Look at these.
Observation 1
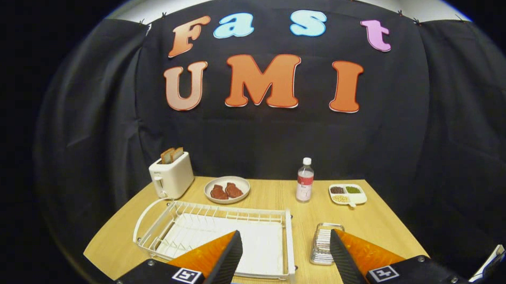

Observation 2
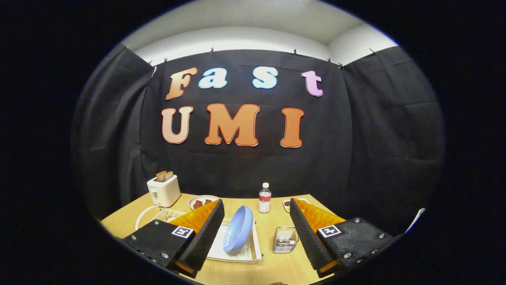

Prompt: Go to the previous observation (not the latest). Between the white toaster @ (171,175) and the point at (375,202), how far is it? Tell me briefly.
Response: roughly 79.6 centimetres

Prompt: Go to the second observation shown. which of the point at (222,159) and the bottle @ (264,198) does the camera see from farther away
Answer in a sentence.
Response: The point at (222,159) is farther.

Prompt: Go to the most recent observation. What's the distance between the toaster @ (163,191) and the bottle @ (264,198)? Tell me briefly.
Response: 48.9 centimetres or so.

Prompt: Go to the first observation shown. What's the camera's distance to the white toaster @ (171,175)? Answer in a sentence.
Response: It's about 60.5 centimetres away.

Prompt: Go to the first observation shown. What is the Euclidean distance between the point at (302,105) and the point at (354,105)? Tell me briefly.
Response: approx 25.3 centimetres

